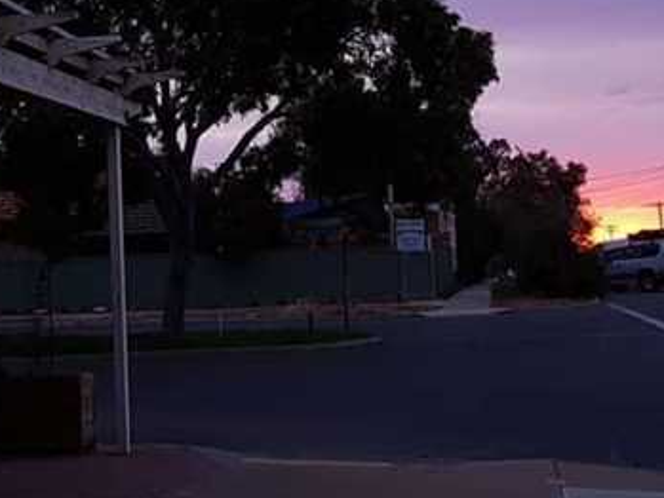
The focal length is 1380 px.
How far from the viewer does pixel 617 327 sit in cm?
3201

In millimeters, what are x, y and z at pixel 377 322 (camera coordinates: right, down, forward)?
(1155, 1899, 36328)

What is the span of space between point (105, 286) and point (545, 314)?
13.9 m

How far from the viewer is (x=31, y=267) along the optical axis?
42.8 metres

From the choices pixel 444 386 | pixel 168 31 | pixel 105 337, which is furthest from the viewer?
pixel 105 337

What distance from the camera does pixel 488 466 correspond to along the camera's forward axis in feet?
40.7

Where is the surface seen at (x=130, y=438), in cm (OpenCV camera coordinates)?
(-203, 191, 1382)

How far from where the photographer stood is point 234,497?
34.4 feet

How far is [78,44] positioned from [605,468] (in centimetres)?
587

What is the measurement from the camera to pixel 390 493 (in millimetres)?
10778

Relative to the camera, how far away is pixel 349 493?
1077 cm

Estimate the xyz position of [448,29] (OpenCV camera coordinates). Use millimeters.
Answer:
(2128, -4075, 25824)

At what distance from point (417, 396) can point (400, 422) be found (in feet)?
9.23

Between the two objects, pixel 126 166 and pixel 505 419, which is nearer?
pixel 505 419

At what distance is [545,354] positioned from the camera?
25.3 meters

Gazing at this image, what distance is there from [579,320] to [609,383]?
15.6 m

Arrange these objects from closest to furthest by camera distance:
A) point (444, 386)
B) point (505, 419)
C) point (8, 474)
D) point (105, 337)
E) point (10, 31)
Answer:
point (10, 31) → point (8, 474) → point (505, 419) → point (444, 386) → point (105, 337)

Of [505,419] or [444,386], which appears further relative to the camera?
[444,386]

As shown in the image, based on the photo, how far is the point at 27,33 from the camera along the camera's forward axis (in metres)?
9.86

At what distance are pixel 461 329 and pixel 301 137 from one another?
25.2 feet

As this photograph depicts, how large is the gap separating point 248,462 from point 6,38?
481cm

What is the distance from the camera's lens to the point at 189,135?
86.1 feet

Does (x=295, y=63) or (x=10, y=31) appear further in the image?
(x=295, y=63)
